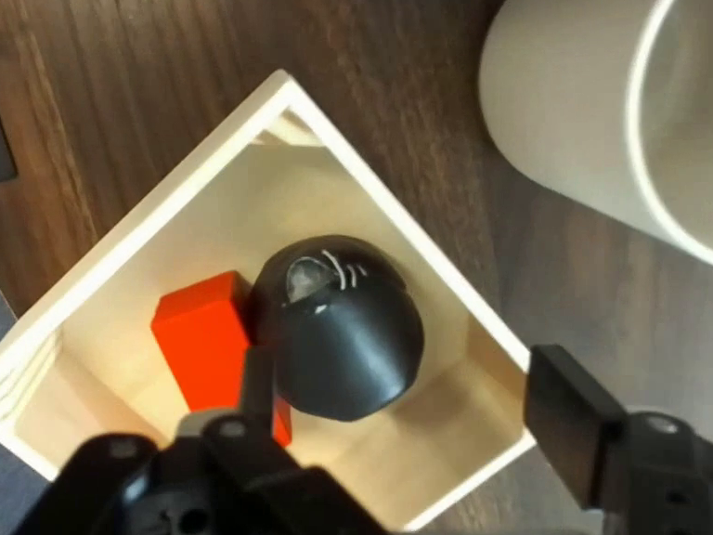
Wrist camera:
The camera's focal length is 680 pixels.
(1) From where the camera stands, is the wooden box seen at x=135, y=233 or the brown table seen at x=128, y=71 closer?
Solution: the wooden box
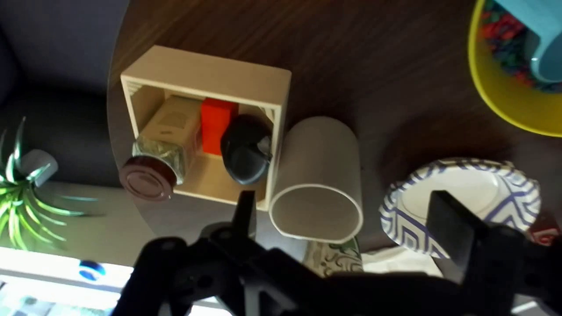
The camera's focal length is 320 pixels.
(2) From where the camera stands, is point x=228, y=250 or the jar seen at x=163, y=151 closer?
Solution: point x=228, y=250
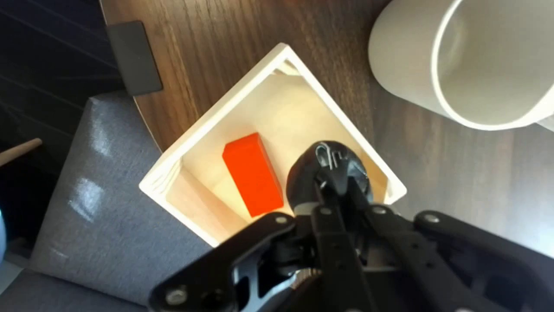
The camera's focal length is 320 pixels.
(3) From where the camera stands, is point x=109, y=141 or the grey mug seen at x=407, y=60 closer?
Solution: the grey mug seen at x=407, y=60
